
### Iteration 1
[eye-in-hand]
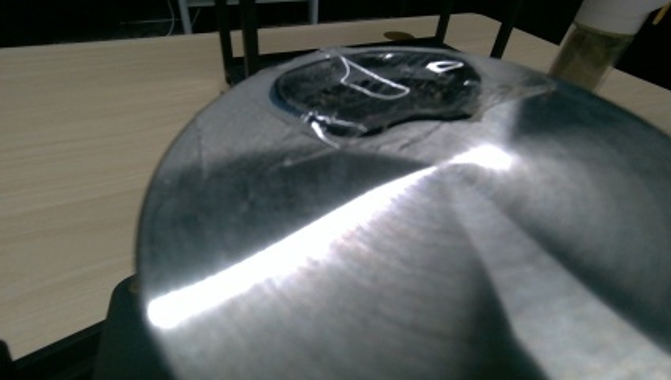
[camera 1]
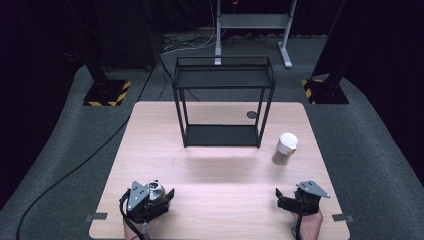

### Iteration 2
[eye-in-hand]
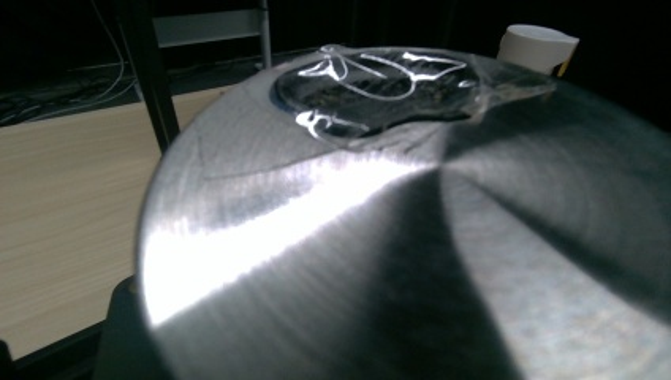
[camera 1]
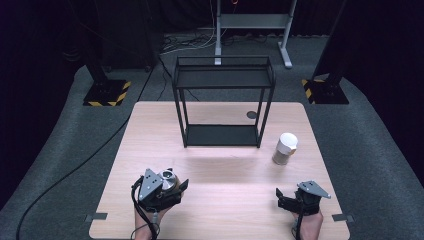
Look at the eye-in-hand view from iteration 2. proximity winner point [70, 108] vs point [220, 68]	point [70, 108]

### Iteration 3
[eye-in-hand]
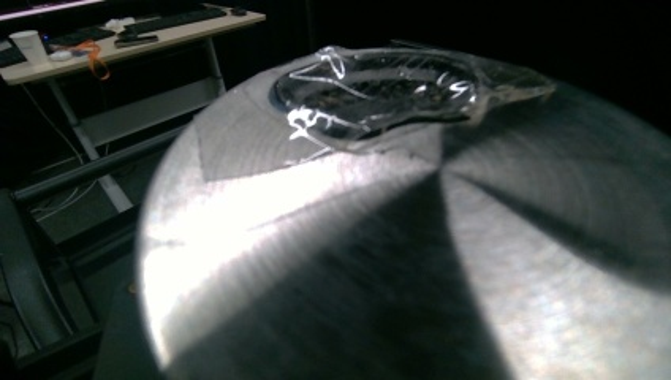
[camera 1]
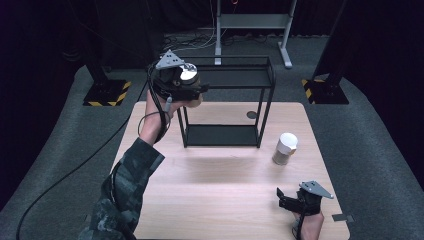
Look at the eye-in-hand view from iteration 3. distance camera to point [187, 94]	1.96 m
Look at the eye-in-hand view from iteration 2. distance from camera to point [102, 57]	1.96 m
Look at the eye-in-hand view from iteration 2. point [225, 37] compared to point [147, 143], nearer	point [147, 143]
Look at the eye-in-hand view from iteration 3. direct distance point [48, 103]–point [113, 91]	0.30 m
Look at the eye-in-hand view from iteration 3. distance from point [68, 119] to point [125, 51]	0.55 m
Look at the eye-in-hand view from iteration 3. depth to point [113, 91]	1.73 m
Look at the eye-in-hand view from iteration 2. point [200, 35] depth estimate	1.96 m
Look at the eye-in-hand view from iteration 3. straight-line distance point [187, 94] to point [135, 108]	0.29 m
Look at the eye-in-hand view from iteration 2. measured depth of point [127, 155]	0.36 m
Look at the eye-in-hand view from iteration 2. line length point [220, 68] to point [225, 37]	0.32 m
